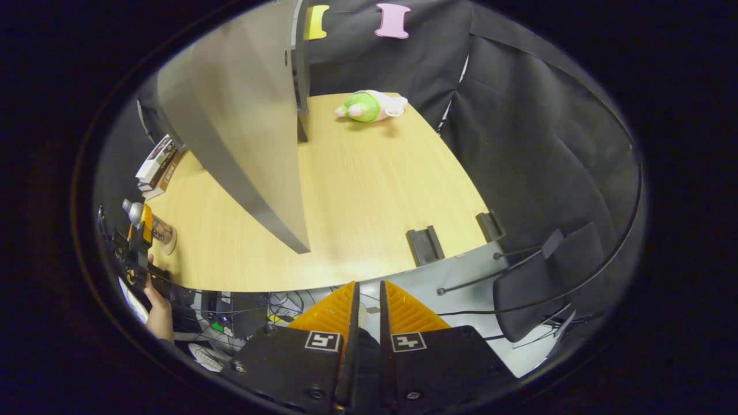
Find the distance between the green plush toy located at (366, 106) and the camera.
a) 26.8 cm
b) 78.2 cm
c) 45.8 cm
c

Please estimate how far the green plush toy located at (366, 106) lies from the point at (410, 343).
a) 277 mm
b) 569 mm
b

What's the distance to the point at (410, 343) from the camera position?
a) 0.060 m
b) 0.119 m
a

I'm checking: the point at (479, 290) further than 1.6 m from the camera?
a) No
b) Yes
a

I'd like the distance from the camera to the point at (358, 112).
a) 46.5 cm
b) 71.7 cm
a

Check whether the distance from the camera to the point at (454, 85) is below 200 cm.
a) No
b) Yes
b

